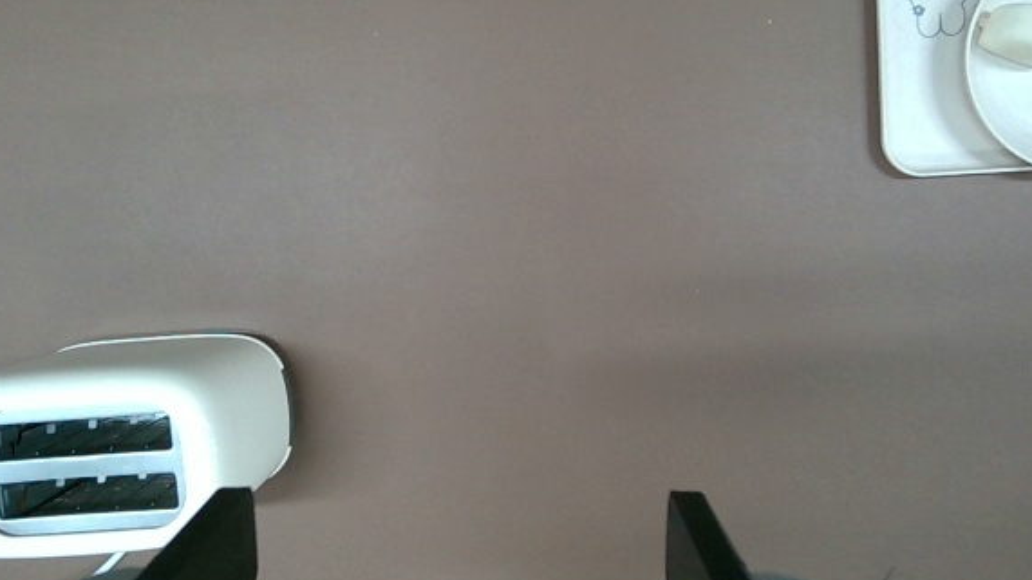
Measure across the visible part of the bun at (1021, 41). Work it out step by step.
Physical size ≈ 4.9 cm
Endpoints: (1017, 63), (1029, 5)
Size in pixels = √((1029 − 1017)² + (63 − 5)²) = 59 px
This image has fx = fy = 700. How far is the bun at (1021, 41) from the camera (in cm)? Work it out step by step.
Distance = focal length × physical size ÷ size in pixels = 700 × 4.9 ÷ 59 = 58.1 cm
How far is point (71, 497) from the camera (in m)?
0.506
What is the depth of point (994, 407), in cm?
62.5
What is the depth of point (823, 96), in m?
0.613
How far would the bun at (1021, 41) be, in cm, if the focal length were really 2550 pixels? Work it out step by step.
Distance = focal length × physical size ÷ size in pixels = 2550 × 4.9 ÷ 59 = 211.8 cm
